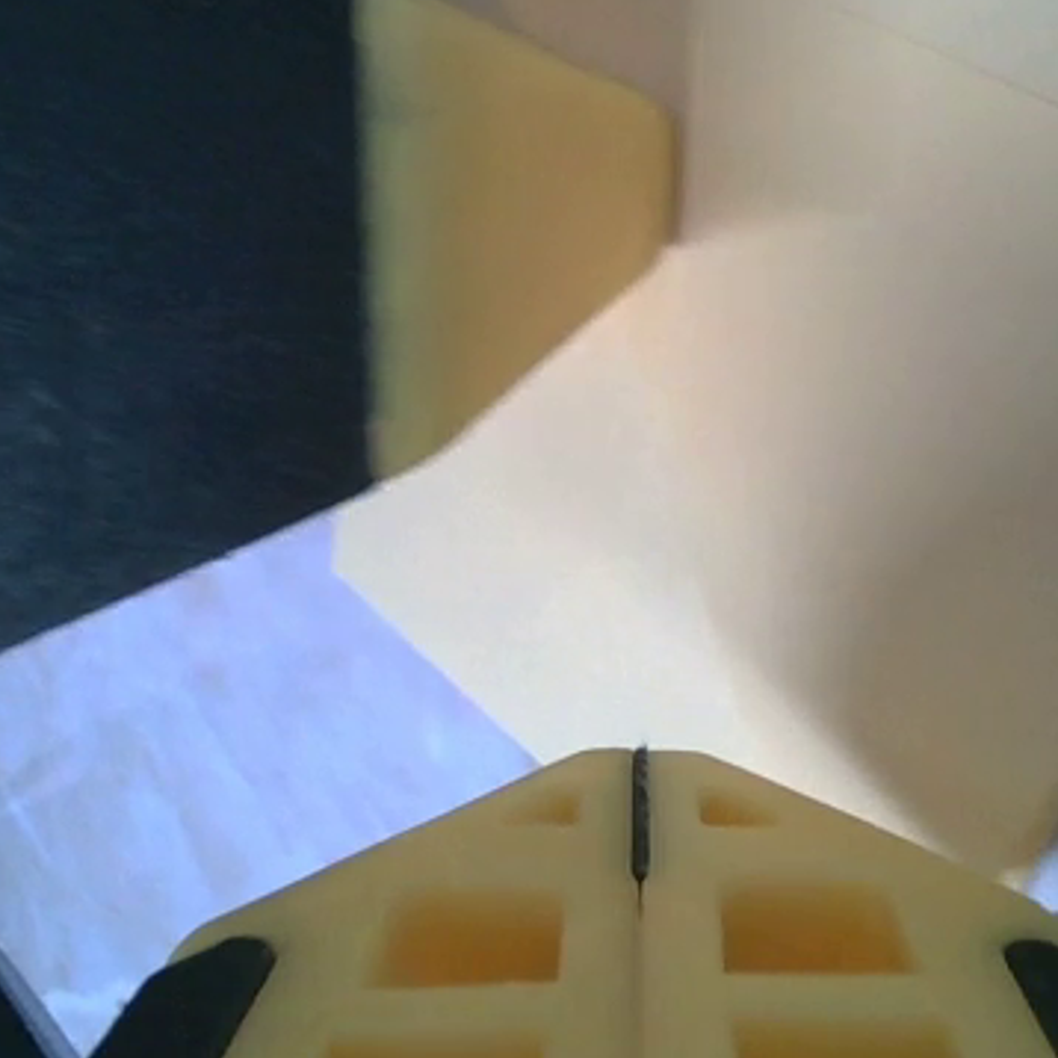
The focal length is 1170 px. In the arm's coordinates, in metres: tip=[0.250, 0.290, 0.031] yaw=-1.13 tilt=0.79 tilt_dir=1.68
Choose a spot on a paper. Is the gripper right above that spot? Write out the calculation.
Paper: pixel (935, 362)
Spot straight below the gripper: (808, 711)
Offset right in the picture ≈ 0.011 m
Offset up in the picture ≈ 0.035 m
Picture right, in the arm's axes = (cos(yaw), sin(yaw)) = (cos(-1.13), sin(-1.13)) = (0.427, -0.904)
Picture up, in the arm's axes = (-sin(yaw), cos(yaw)) = (0.904, 0.427)
Move = offset right × picture right + offset up × picture up = 0.011 × (0.427, -0.904) + 0.035 × (0.904, 0.427) = (0.036, 0.005) m
Goal = tip + move = (0.250, 0.290) + (0.036, 0.005) = (0.286, 0.295) m
Distance to move = √(0.036² + 0.005²) = 0.036 m
Lined up (within 0.02 m)? 0.036 ≥ 0.02, so no
